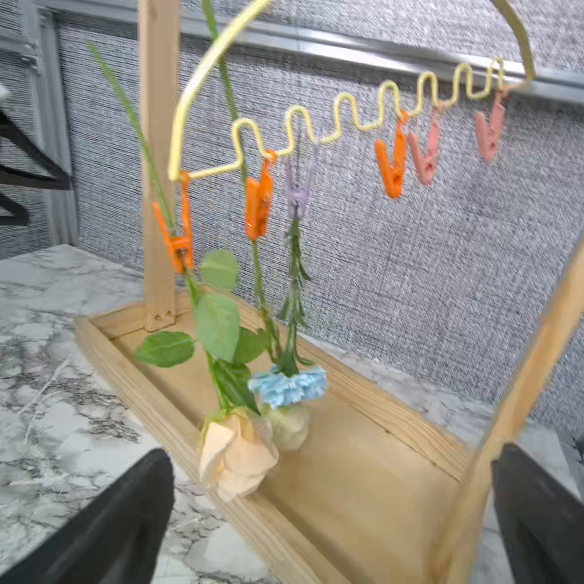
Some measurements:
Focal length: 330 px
what sideways move puts the gripper in line with the blue bloom?
4.5 centimeters to the left

how far r the fingers from the pale yellow rose
28.0 centimeters

how far forward must the claw go to be level with the blue bloom
17.3 centimeters

